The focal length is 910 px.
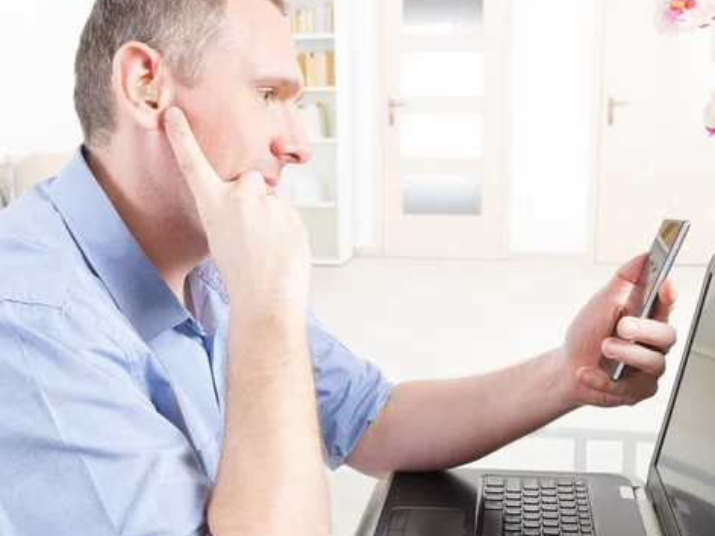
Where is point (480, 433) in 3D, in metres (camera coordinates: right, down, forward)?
(0.16, 0.22, 1.19)

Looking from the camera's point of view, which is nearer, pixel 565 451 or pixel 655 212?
pixel 565 451

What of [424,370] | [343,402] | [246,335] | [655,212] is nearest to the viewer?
[246,335]

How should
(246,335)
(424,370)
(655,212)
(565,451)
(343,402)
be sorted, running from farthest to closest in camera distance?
(655,212) → (424,370) → (565,451) → (343,402) → (246,335)

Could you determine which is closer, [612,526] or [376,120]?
[612,526]

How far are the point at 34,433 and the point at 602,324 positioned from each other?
75 cm

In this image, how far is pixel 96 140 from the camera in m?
1.04

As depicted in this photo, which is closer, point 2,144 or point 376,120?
point 2,144

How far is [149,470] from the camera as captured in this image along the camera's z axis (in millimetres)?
751

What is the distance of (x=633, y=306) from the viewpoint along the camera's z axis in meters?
1.12

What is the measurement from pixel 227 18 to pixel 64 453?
1.70 feet

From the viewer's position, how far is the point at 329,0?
6271 mm

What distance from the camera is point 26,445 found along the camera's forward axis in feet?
2.37

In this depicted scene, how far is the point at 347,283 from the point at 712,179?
261 centimetres

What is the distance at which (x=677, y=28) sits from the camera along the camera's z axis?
109 centimetres

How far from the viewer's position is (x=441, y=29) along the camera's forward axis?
6.45 m

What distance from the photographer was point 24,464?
723 mm

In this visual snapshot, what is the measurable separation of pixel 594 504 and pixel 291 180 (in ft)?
18.3

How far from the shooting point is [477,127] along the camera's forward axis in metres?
6.49

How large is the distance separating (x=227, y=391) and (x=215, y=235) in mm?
176

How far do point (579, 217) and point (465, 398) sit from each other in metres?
5.40

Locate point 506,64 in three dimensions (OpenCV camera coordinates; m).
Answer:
(1.04, -1.43, 6.36)

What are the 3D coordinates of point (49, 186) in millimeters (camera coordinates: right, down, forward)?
(-343, -90, 1007)
